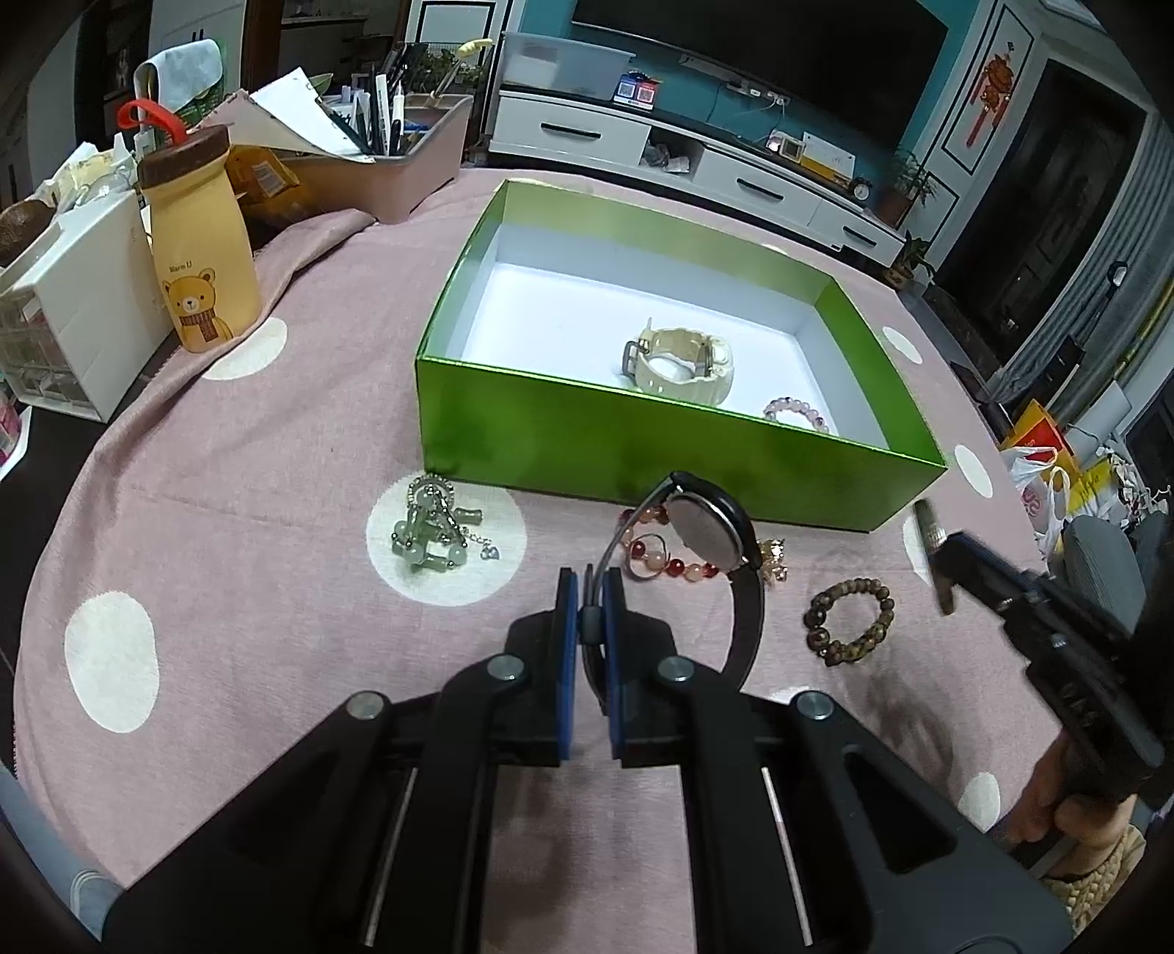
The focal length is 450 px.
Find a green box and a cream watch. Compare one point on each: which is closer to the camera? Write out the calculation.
Green box: at (495, 422), depth ≈ 17.5 cm
Cream watch: at (703, 356), depth ≈ 26.4 cm
Depths: 17.5 < 26.4
Closer: green box
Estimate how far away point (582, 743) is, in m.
0.152
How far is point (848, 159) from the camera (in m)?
1.594
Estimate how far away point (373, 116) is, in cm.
28.6
